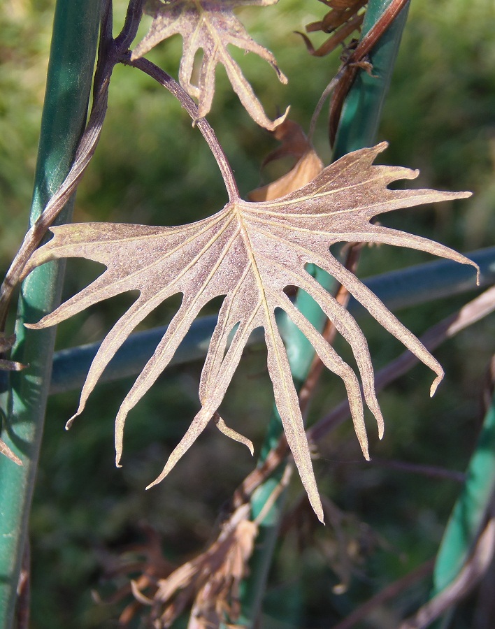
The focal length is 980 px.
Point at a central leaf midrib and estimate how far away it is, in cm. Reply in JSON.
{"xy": [268, 316], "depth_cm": 21.9}
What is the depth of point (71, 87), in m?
0.205
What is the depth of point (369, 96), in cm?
24.2
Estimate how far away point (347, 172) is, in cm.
21.5
